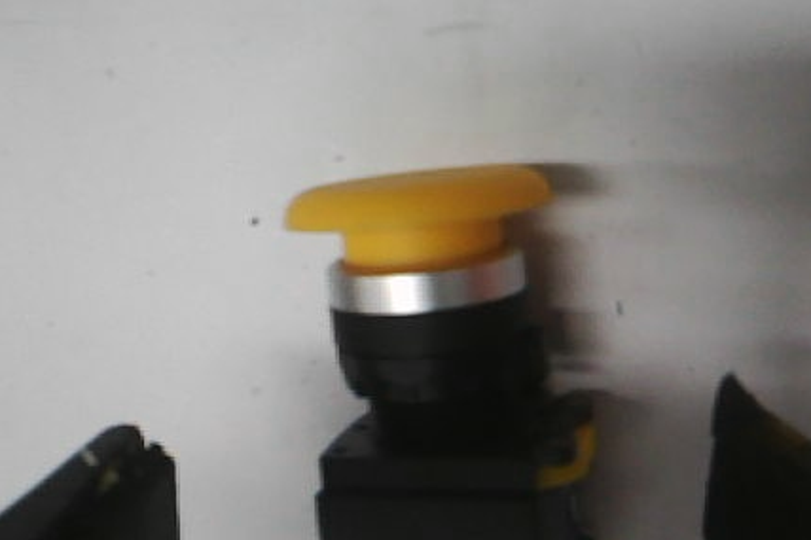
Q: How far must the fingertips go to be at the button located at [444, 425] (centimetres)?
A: 1.6 centimetres.
